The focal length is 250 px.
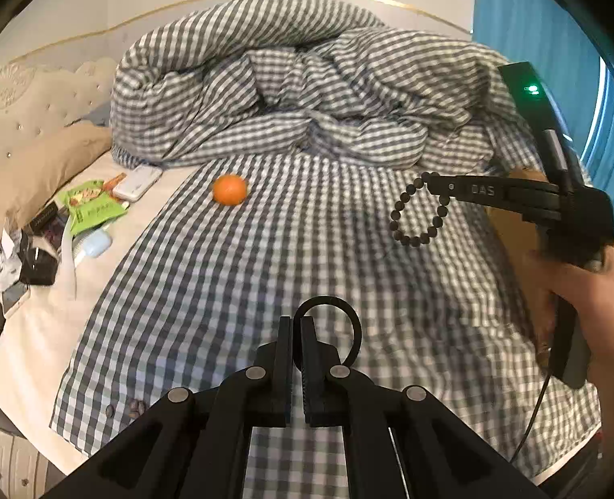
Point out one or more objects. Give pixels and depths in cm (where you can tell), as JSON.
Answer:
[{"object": "pale blue bottle", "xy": [95, 243], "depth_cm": 27.3}, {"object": "orange", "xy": [230, 189], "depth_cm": 36.0}, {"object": "white case", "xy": [138, 182], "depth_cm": 38.6}, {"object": "bunched checked duvet", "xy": [303, 97], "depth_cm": 44.2}, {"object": "beige pillow", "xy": [33, 162]}]

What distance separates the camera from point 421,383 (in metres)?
0.18

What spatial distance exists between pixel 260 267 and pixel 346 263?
0.10m

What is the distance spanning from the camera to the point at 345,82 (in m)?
0.41

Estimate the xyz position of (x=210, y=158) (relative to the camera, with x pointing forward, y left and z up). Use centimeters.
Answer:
(45.1, 19.0, 18.5)

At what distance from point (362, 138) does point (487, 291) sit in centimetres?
36.3

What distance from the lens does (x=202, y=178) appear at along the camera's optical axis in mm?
407

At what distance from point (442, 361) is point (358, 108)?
0.45 metres

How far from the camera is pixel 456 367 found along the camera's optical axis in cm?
20.3

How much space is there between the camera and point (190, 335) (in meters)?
0.21

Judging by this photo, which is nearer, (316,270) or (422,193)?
(316,270)

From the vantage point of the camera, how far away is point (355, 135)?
468mm

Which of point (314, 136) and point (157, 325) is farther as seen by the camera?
point (314, 136)

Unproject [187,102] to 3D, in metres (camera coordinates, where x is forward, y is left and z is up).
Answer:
(0.362, 0.214, 0.275)

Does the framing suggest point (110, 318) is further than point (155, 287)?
No

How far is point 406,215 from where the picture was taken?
0.39 m

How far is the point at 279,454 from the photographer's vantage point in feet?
0.48

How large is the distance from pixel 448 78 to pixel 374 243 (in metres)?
0.37
